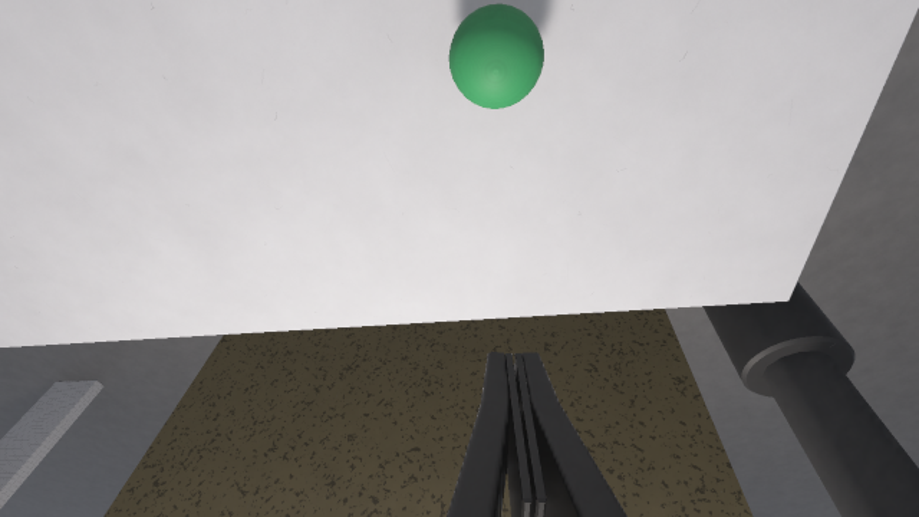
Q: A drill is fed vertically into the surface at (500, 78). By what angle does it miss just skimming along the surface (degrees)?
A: 81
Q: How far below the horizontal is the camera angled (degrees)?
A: 51
